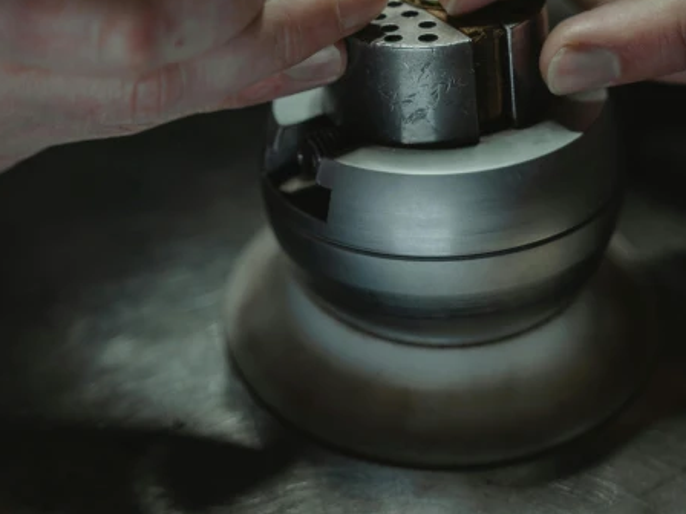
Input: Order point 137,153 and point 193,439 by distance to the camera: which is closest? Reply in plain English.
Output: Point 193,439 is nearer the lens.
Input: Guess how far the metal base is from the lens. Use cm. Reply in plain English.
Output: 44.2cm.
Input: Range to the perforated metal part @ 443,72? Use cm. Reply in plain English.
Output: Depth: 42.0cm.
